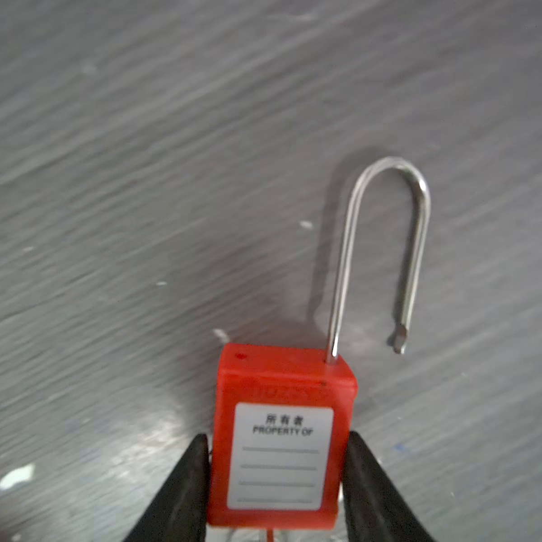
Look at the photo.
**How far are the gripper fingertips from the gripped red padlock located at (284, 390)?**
Around 2.5 cm, I'd say.

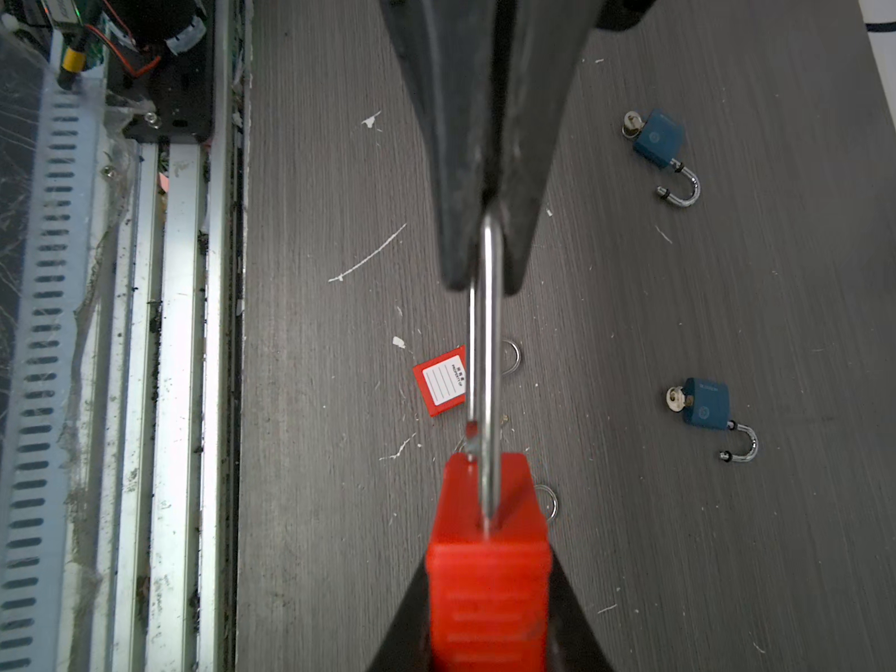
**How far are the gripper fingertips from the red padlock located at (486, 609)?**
Around 3.3 cm, I'd say.

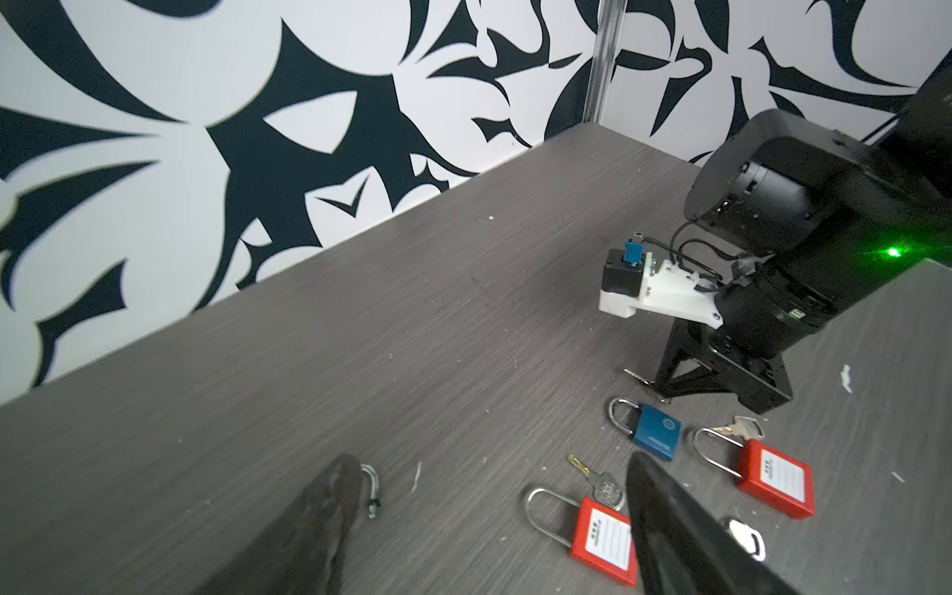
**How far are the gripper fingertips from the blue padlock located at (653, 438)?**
Around 26.9 cm, I'd say.

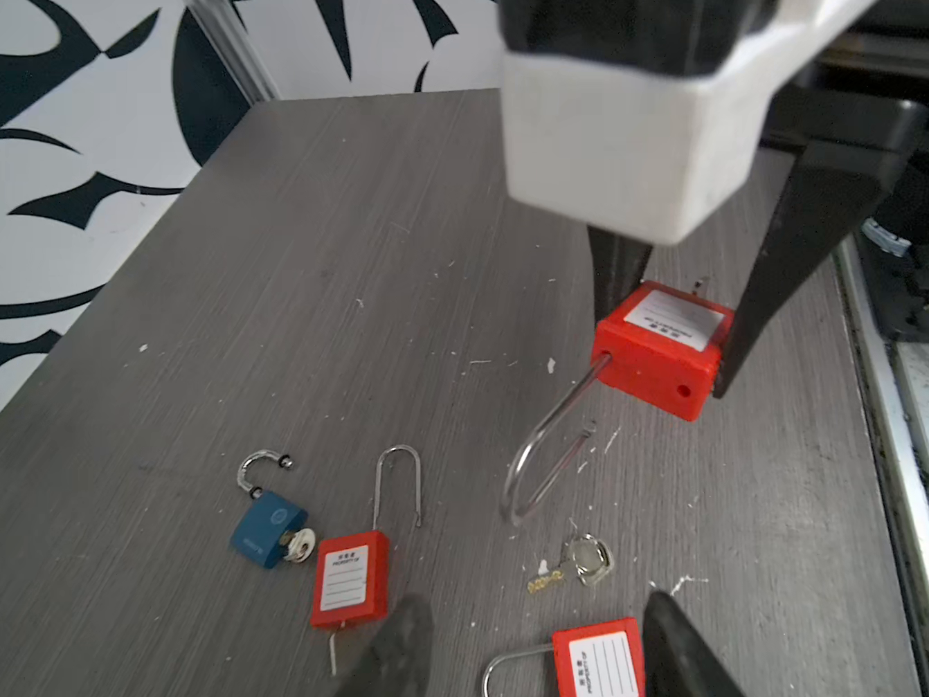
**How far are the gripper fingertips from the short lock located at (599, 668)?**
Around 17.4 cm, I'd say.

